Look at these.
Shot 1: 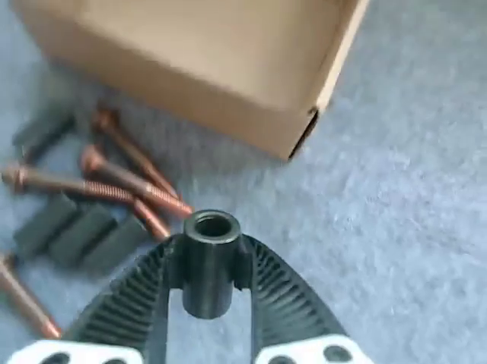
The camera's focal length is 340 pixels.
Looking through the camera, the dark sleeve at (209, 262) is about 11.3 centimetres away.
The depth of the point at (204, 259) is 11.3 centimetres.
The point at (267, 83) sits 23.8 centimetres from the camera.
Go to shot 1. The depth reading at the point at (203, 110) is 19.9 centimetres.
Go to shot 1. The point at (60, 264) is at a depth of 19.1 centimetres.
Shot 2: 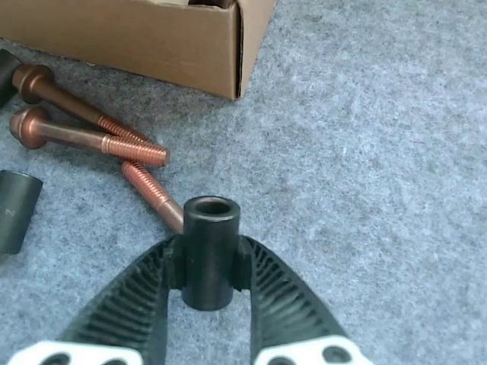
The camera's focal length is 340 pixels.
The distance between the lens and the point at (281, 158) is 16.7 centimetres.
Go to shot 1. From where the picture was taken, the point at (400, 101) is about 24.5 centimetres away.
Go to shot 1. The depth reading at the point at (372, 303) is 20.2 centimetres.
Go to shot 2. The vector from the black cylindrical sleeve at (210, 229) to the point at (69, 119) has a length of 10.5 centimetres.
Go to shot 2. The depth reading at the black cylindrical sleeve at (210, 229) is 10.9 centimetres.
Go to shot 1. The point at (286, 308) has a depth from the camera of 9.0 centimetres.
